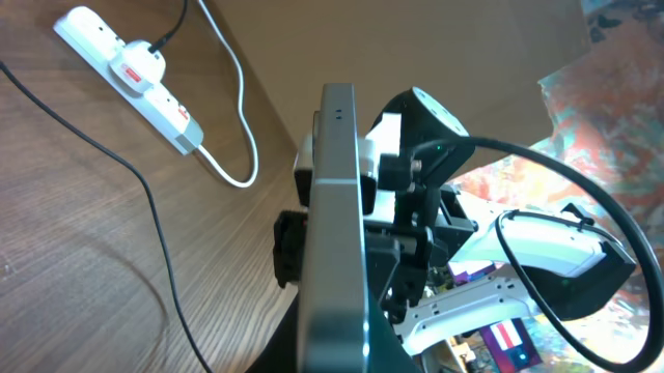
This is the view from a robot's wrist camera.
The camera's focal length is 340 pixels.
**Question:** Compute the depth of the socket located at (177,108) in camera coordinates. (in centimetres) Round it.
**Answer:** 47 centimetres

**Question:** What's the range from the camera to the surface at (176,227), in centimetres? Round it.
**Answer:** 41 centimetres

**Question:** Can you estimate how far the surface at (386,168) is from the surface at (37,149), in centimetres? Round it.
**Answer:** 32 centimetres

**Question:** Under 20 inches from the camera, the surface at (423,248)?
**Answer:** Yep

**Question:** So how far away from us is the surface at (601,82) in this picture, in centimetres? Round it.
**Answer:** 212 centimetres

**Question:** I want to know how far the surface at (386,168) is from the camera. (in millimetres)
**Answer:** 166 millimetres

